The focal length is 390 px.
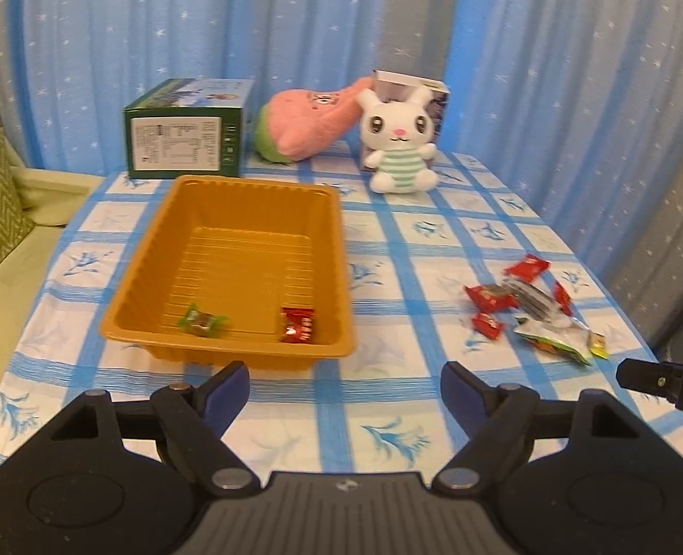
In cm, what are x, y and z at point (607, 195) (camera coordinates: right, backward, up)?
(78.1, -92.9, 24.1)

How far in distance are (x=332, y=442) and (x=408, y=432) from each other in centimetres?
6.9

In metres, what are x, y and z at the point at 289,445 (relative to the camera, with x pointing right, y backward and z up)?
(-0.043, -0.295, -0.137)

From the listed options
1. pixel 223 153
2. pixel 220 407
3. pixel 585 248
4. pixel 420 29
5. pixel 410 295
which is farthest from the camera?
pixel 585 248

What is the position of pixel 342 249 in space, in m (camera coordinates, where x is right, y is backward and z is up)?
(0.000, -0.402, 0.029)

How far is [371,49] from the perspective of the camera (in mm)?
762

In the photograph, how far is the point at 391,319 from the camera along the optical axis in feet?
1.407

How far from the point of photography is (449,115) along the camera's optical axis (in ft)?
2.901

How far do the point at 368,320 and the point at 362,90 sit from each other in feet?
1.430

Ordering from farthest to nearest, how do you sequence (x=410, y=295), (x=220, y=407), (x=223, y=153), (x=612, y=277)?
(x=612, y=277), (x=223, y=153), (x=410, y=295), (x=220, y=407)

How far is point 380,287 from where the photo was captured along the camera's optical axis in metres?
0.469

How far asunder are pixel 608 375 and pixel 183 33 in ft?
3.565

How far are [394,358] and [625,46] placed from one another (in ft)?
3.033

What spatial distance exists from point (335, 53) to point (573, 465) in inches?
38.01

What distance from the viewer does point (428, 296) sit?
46.8 cm

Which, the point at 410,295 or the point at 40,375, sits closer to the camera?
the point at 40,375

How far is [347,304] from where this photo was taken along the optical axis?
34.3 cm

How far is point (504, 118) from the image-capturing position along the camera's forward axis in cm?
84.5

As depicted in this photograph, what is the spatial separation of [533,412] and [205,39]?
3.265 ft

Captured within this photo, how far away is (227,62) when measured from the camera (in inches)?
33.32

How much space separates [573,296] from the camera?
0.509 meters

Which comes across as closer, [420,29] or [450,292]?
[450,292]
